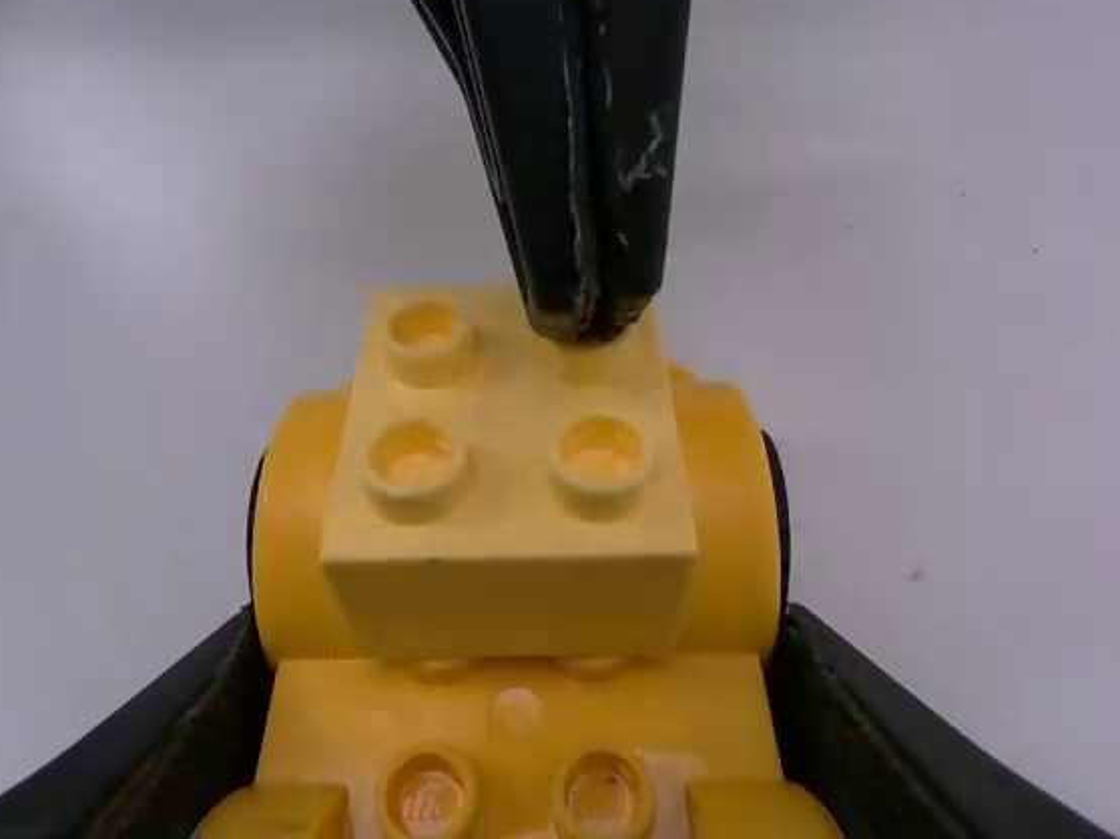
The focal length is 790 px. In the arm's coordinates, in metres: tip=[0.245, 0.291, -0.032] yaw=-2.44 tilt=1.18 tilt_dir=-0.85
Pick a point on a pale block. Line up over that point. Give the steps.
Pale block: pixel (510, 579)
Where the gripper would land: (523, 655)
Gap right in the image ≈ 0.000 m
Gap up in the image ≈ -0.005 m (measured parallel to the ground, though from here the point appears above the landing spot)
Image right, in the arm's axes = (cos(yaw), sin(yaw)) = (cos(-2.44), sin(-2.44)) = (-0.764, -0.645)
Image up, in the arm's axes = (-sin(yaw), cos(yaw)) = (0.645, -0.764)
Move = gap right · image right + gap up · image up = 0.000 · (-0.764, -0.645) + (-0.005) · (0.645, -0.764) = (-0.003, 0.004) m
Goal = tip + move = (0.245, 0.291) + (-0.003, 0.004) = (0.242, 0.295) m
Length of the move = √((-0.003)² + 0.004²) = 0.005 m
Lined up to begin with (within 0.02 m)? 0.005 < 0.02, so yes
